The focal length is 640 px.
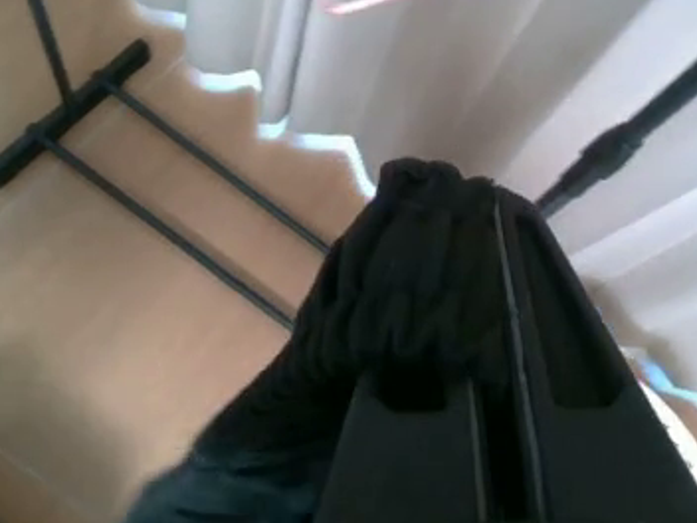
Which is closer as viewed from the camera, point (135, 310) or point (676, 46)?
point (676, 46)

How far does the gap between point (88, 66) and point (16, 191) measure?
0.276 meters

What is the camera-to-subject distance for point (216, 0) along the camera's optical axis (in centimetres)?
110.1

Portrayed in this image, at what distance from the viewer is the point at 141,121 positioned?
4.079 feet

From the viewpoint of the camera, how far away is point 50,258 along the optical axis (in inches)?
44.71

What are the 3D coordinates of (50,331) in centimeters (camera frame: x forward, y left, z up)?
(110.1, 47.8, -11.3)

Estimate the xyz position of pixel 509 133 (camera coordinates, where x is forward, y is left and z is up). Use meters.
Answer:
(1.045, -0.272, 0.214)

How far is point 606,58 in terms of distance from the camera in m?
0.787

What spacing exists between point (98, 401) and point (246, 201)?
425mm

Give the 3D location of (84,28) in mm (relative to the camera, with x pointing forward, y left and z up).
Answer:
(1275, 504, 449)

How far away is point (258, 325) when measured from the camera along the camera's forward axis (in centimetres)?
116.8

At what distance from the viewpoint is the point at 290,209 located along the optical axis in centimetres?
124.5

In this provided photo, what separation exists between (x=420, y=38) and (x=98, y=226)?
644 millimetres

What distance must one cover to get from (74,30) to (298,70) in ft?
1.430

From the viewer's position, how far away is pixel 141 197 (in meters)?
1.199

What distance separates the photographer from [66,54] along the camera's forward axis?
1252 mm

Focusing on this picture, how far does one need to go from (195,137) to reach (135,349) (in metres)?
0.411

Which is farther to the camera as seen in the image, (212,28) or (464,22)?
(212,28)

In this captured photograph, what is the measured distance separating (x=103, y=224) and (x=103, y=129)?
0.187 m

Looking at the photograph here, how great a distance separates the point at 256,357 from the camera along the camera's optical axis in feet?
3.784
